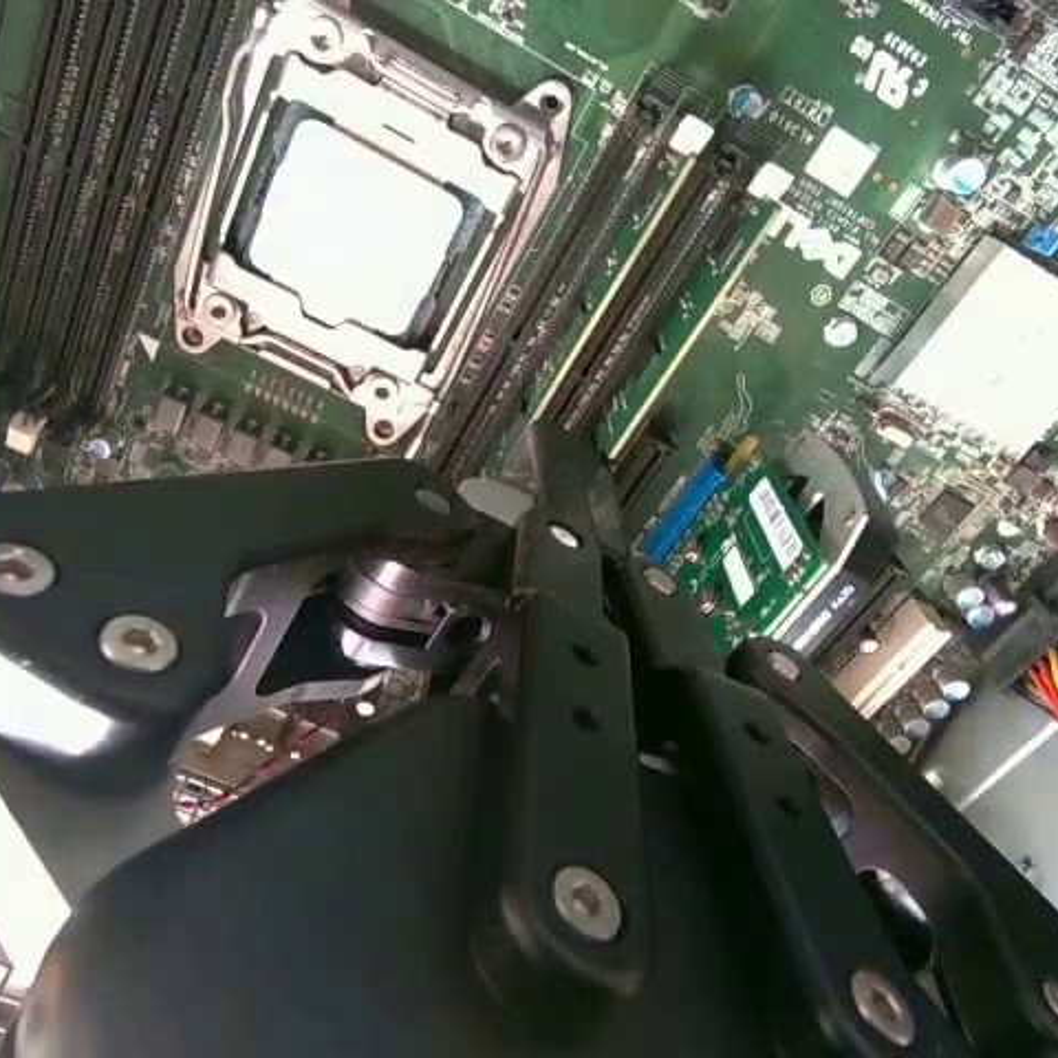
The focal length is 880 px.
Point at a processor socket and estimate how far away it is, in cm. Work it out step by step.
Position in the image: (373, 197)
Endpoints: (310, 379), (417, 55)
Apparent size = sqrt((417 - 310)**2 + (379 - 55)**2) = 341 px
True size ~ 8.4 cm
Depth = focal length * true size / apparent size = 880 * 8.4 / 341 = 21.7 cm
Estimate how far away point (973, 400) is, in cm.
22.5
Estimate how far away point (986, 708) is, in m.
0.279
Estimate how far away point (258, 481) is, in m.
0.103
